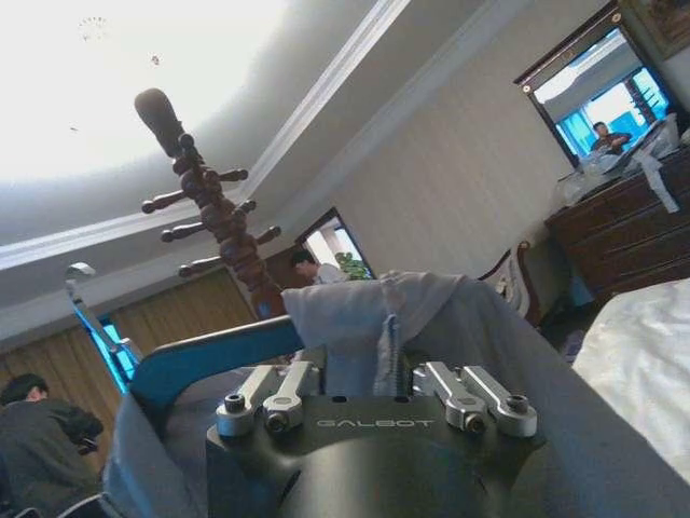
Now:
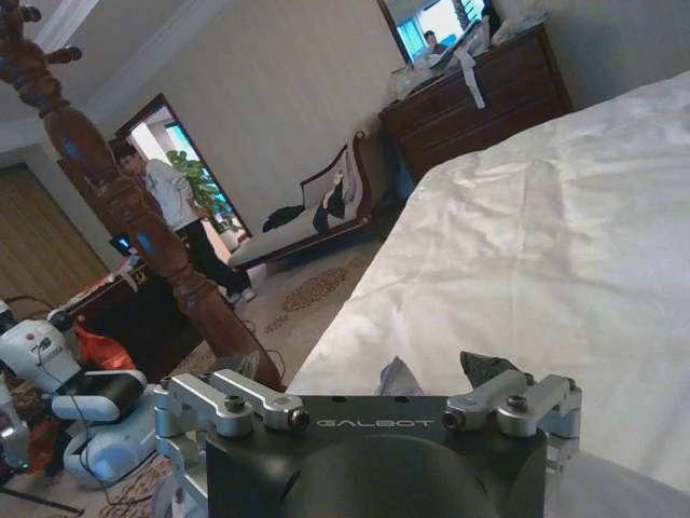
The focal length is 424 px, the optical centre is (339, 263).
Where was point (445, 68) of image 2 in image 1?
[623, 172]
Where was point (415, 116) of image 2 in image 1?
[588, 222]
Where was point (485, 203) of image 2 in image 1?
[688, 366]
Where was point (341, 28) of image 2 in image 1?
[502, 140]
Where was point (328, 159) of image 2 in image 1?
[489, 264]
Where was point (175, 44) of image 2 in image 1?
[348, 166]
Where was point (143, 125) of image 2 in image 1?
[317, 232]
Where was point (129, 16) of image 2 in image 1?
[313, 150]
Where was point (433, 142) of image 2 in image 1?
[613, 250]
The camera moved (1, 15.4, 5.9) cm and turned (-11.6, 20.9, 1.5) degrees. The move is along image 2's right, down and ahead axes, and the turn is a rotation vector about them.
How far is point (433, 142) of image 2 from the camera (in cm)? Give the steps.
Same point in image 1: (613, 250)
Lens distortion: small
With the camera's turn undone = (613, 250) rotated by (11.6, -20.9, -1.5) degrees = (431, 165)
Parallax in y = 165 - 142 = 23 px
Pixels from centre = 165 - 263 = -98 px
Depth = (focal length · move down - pixels from centre · move ahead) / parallax = (424 · 15.4 - (-98) · 5.9) / 23 = (6529.6 - (-578.2)) / 23 = 7107.8 / 23 = 309.0 cm
